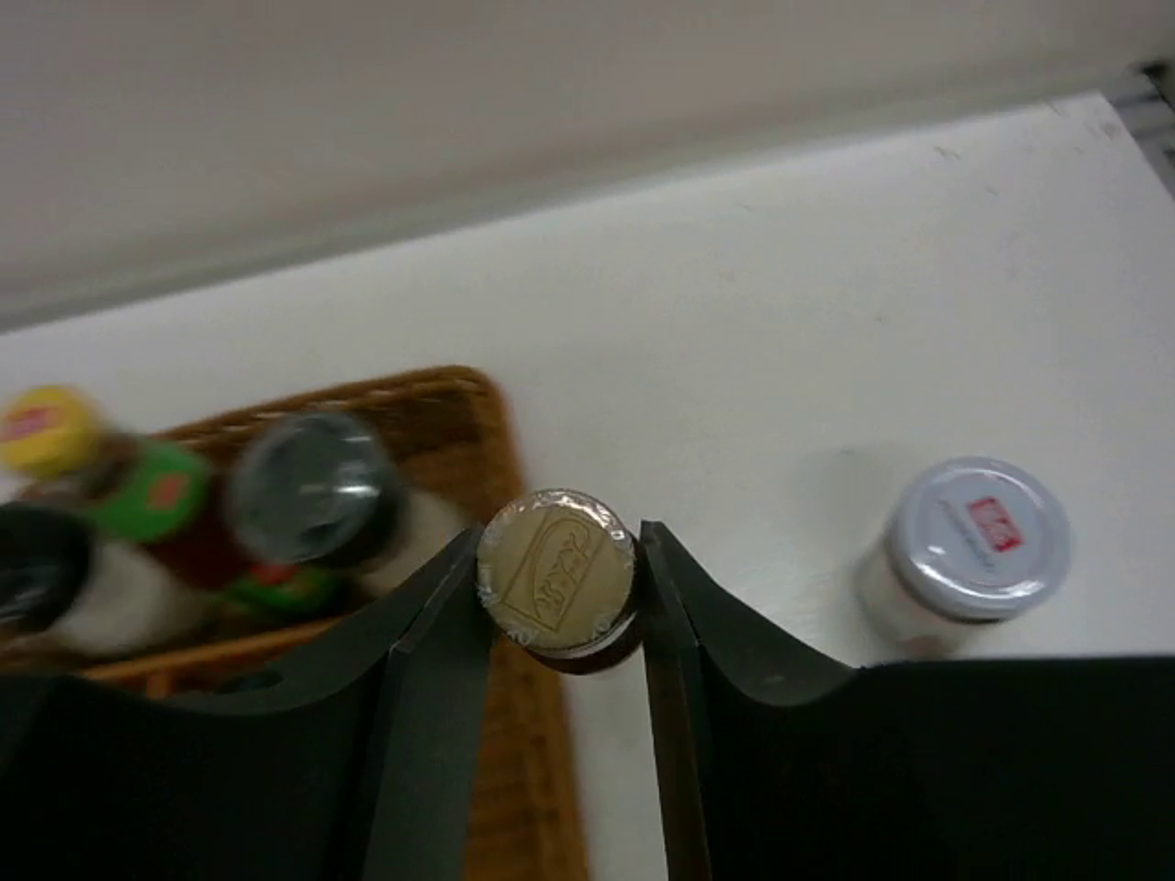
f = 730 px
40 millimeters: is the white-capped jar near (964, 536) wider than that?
yes
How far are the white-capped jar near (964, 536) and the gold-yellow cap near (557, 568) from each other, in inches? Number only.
8.4
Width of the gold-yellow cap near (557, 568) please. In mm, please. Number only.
26
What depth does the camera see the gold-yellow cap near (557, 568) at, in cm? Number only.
11.8
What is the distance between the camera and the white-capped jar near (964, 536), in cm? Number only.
27.1
